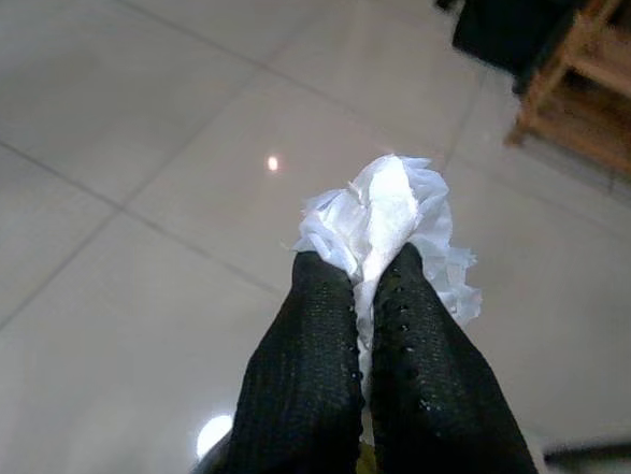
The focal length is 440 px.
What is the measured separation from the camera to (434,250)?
0.100m

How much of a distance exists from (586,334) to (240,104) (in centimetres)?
88.7

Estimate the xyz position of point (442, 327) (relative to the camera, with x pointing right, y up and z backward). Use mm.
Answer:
(19, -13, -64)

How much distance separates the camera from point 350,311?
6.9 cm

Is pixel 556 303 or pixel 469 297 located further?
pixel 556 303

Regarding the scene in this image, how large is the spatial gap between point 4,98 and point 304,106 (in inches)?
25.78

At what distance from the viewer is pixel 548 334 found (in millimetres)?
824

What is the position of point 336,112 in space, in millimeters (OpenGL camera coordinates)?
(52, 303, -1034)

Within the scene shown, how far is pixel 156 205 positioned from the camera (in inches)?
33.41

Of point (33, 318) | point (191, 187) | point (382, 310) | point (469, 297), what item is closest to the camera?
point (382, 310)

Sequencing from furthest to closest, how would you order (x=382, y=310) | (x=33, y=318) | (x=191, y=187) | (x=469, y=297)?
(x=191, y=187), (x=33, y=318), (x=469, y=297), (x=382, y=310)

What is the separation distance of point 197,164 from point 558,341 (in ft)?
2.638

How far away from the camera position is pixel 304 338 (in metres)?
0.062

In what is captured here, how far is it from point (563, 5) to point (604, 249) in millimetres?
588

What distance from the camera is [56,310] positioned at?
72.3 cm

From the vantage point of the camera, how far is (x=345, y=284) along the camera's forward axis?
0.074 metres

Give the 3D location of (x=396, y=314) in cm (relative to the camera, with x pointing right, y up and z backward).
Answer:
(1.2, -1.2, -6.6)

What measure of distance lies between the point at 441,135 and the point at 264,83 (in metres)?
0.454

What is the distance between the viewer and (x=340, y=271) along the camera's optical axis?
0.078m

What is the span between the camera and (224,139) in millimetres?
945

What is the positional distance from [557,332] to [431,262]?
872mm

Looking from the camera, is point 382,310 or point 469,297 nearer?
point 382,310
